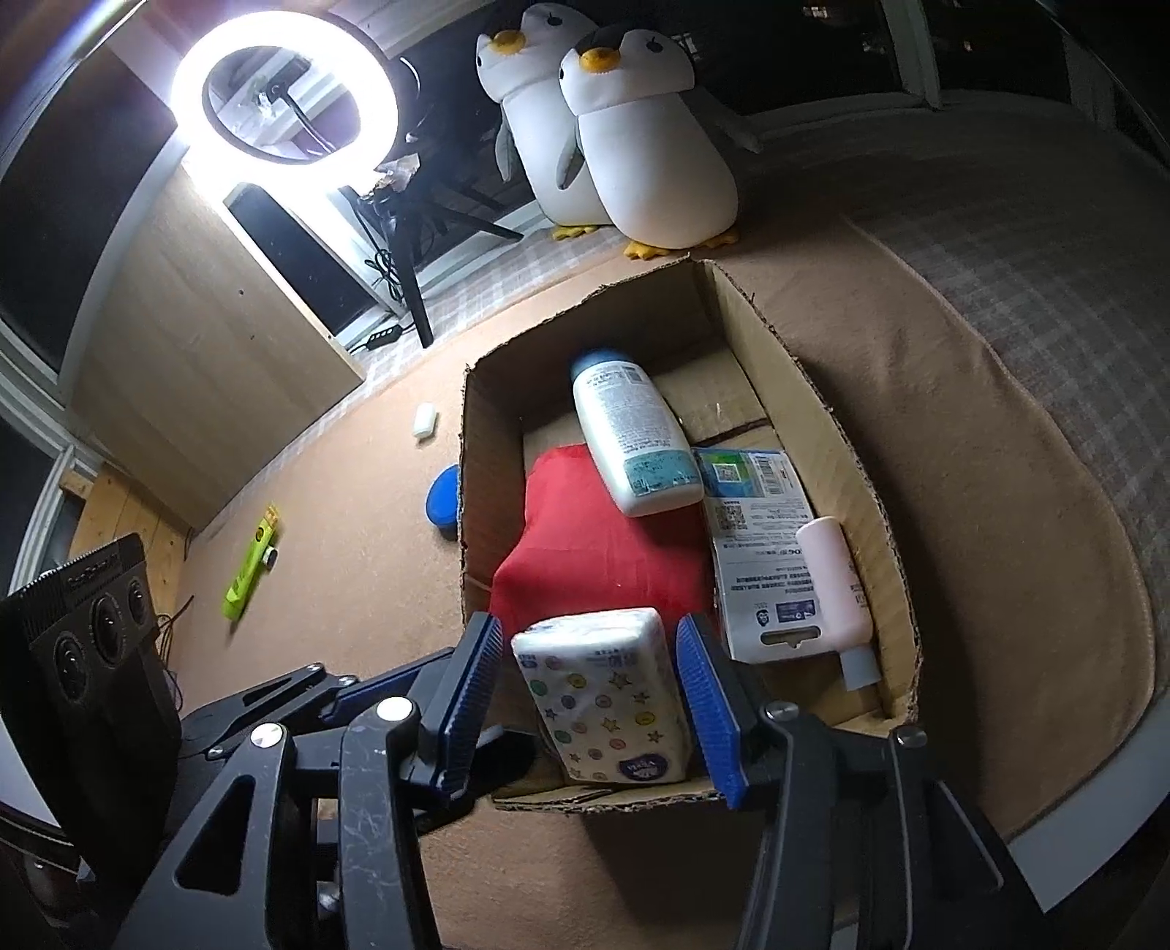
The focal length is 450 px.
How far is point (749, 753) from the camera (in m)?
0.070
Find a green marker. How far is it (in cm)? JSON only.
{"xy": [253, 560], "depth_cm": 43.0}
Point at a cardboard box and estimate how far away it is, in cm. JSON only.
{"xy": [812, 410], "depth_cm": 17.3}
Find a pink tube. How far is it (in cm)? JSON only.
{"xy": [838, 578], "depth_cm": 16.0}
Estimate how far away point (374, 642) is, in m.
0.305
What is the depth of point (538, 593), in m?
0.192
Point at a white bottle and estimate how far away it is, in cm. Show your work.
Pixel: (633, 432)
Edges: (590, 452), (674, 415)
Size in pixels = sqrt((674 - 590)^2 + (452 - 415)^2) = 92 px
Real size ≈ 4.7 cm
Depth = focal length * real size / size in pixels = 450 * 4.7 / 92 = 23.0 cm
